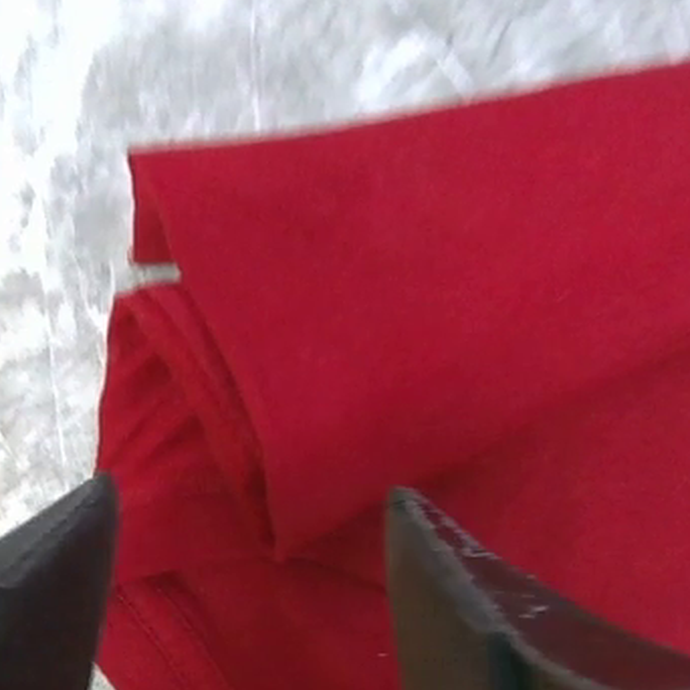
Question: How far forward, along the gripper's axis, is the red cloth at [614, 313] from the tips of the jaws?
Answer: Looking down the gripper's axis, the fingertips are behind the red cloth at [614, 313] by 80 millimetres.

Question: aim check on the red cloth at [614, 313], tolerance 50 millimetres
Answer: no

